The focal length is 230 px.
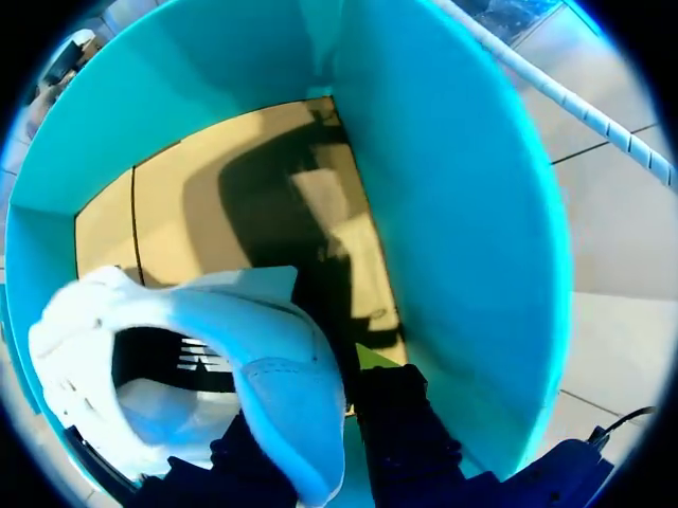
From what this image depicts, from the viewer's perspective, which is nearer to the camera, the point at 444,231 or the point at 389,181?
the point at 444,231

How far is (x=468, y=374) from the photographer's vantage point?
83 mm

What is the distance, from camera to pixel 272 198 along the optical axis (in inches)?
6.34

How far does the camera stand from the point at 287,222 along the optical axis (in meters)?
0.162

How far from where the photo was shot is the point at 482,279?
0.066 meters

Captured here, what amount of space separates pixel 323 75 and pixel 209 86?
0.092 m

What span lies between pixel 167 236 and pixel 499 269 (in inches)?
8.56

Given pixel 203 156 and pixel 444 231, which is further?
pixel 203 156

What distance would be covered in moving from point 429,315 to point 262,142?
178 millimetres

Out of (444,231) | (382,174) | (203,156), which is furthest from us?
(203,156)

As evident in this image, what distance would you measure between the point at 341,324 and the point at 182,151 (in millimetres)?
208

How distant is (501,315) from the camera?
58 millimetres

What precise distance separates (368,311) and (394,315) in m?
0.022

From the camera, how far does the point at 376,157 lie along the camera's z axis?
12.7 centimetres

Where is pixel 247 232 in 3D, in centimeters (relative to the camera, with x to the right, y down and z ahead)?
(-6.7, -2.0, 15.8)

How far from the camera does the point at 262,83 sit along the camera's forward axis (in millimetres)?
128

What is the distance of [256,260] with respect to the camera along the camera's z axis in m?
0.159

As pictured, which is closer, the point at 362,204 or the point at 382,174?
the point at 382,174

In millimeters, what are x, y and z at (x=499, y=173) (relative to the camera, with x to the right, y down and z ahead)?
(45, -24, 46)

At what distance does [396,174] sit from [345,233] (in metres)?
0.067

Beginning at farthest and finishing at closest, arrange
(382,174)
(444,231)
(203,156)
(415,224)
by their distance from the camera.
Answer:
(203,156) > (382,174) > (415,224) > (444,231)

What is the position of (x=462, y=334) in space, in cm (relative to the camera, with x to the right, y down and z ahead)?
(5.6, 3.4, 8.5)

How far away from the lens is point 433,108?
61mm
